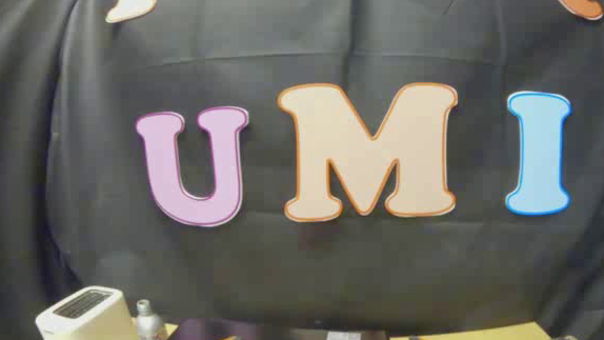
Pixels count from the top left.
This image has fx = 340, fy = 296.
- Find the distance between point column 339, row 326 and the camera. Tell me briefly.
- Roughly 28.0 inches.
- camera to point column 586, row 94 distance pls
Answer in a sentence.
- It's about 23.2 inches away.
- Which one's further back, point column 308, row 88 or point column 49, row 143? Answer in a sentence.
- Point column 49, row 143 is more distant.
- Looking at this photo, what's the depth of point column 58, row 138? Answer in a sentence.
- It's 32.1 inches away.
- What's the camera depth reading for point column 46, row 257? Tell me briefly.
- Somewhere near 31.8 inches.
- Is point column 225, row 148 less than 70 inches away from where the picture was taken? Return a boolean.
- true
- How much distance lies between point column 49, row 143 and point column 58, row 138, point to point? Answer in a sentence.
- My estimate is 1.8 inches.
